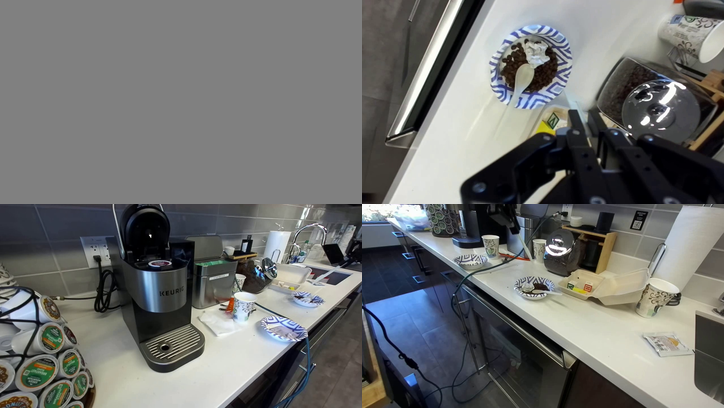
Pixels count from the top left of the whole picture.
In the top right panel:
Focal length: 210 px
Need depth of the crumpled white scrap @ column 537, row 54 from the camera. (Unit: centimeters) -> 34.9 centimeters
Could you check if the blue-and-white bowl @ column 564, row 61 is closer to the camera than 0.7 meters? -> yep
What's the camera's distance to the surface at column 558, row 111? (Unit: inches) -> 18.1 inches
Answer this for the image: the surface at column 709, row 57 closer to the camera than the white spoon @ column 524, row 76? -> nope
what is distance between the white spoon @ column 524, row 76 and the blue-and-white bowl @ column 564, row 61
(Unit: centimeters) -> 7.7 centimeters
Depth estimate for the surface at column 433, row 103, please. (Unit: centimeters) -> 37.0 centimeters
